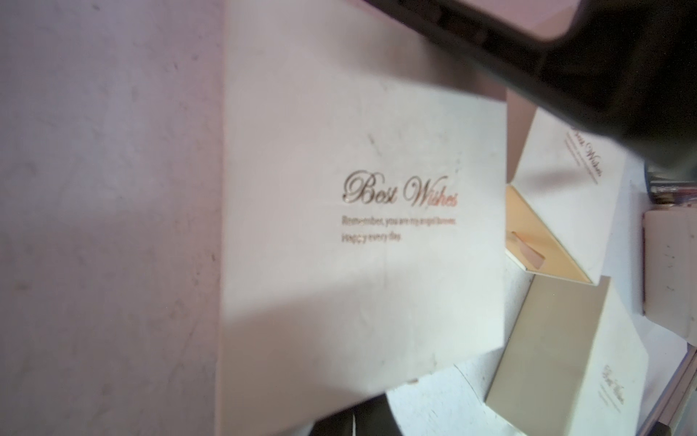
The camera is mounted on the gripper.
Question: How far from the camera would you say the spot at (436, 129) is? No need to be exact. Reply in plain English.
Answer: 0.08 metres, roughly.

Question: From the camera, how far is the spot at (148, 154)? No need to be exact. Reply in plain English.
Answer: Roughly 0.07 metres.

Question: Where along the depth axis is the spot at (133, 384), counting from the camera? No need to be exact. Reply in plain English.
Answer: I'd say 0.07 metres.

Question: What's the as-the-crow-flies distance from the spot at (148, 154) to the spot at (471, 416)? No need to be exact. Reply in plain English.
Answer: My estimate is 0.18 metres.

